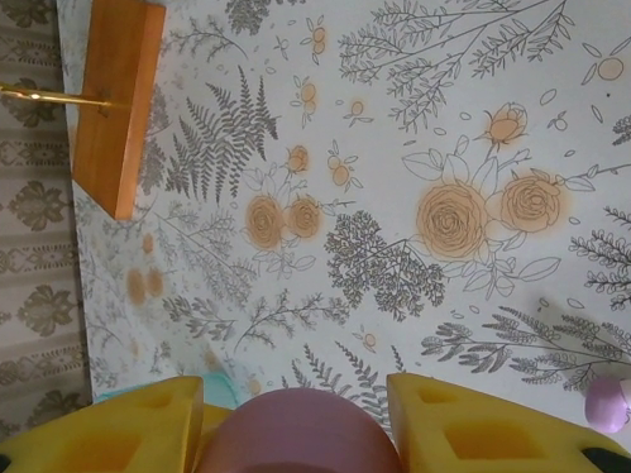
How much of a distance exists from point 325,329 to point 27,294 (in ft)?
1.615

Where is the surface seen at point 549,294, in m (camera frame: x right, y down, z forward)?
(0.107, 0.026, 0.234)

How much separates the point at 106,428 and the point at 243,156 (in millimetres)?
316

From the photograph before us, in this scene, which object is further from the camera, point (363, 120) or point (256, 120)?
point (256, 120)

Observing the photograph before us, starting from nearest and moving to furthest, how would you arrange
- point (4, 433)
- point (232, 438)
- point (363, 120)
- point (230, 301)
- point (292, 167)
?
1. point (232, 438)
2. point (363, 120)
3. point (292, 167)
4. point (230, 301)
5. point (4, 433)

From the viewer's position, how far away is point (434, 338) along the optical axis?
277 millimetres

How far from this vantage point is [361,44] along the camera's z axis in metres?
0.290

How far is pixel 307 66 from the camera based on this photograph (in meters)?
0.320

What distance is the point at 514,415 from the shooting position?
0.247 ft

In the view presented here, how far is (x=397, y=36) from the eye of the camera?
0.273 m

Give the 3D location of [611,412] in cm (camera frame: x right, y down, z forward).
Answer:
(12.1, 7.2, 21.1)

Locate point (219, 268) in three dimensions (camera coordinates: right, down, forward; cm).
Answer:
(-7.9, 2.6, 40.5)

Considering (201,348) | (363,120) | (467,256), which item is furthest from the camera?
(201,348)

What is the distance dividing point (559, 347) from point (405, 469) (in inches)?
7.13

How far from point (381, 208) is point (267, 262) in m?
0.110

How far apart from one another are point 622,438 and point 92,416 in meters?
0.228

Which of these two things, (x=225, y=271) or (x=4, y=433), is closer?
(x=225, y=271)

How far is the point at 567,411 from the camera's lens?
0.234 metres

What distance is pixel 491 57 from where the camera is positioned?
240 millimetres

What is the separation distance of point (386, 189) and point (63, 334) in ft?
1.850

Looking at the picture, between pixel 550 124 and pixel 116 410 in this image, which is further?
pixel 550 124

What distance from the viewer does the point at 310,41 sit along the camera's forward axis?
0.316m

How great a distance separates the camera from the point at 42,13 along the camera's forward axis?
2.170 ft
